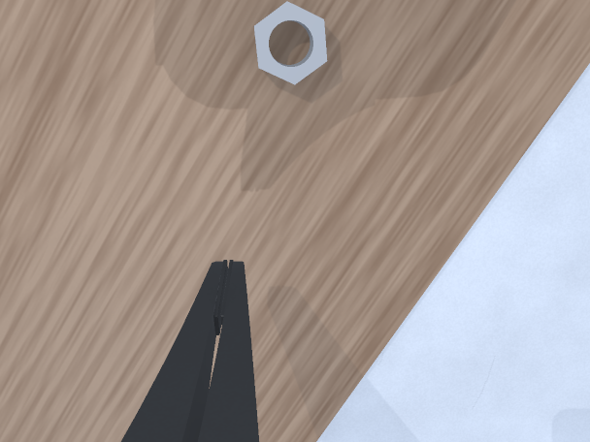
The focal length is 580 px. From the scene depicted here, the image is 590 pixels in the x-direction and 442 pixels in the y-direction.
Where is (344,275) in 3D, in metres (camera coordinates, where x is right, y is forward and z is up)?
(0.017, 0.194, -0.018)

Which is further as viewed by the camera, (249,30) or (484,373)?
(484,373)

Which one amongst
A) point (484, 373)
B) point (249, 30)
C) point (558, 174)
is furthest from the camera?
point (484, 373)

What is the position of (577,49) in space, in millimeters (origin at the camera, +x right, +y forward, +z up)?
(86, 176, 52)

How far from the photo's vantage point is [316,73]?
0.173m

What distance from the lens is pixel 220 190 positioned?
0.182m

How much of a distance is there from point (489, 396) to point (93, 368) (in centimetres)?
14.3

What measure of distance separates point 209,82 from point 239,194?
35mm

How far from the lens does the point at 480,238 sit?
0.645 ft

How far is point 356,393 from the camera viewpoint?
212 millimetres

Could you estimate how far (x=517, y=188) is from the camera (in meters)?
0.192

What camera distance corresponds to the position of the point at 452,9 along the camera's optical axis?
0.170 m

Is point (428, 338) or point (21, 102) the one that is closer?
point (21, 102)

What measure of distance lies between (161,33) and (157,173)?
0.041 metres

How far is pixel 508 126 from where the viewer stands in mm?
182

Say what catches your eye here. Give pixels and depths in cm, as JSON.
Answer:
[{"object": "nut", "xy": [314, 49], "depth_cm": 16.1}]

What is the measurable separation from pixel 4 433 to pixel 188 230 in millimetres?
100

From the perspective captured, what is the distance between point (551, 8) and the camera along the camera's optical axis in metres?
0.172
